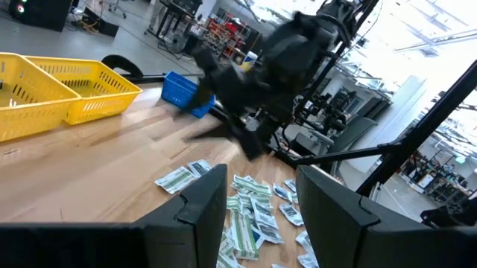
<question>How far must the jaws travel forward to reach the level of the white packet at pixel [292, 214] in m? Reply in plain English.</question>
<answer>Only counting the approach direction, the white packet at pixel [292, 214] is forward of the fingertip plane by 0.316m.</answer>
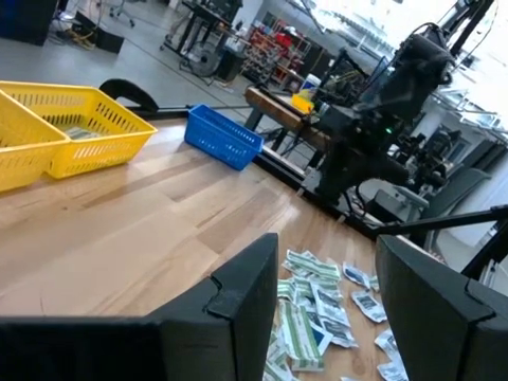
<question>How far must the jaws travel forward to reach the level of the white packet at pixel [370, 306] in m? Reply in plain English.</question>
<answer>Only counting the approach direction, the white packet at pixel [370, 306] is forward of the fingertip plane by 0.316m.</answer>
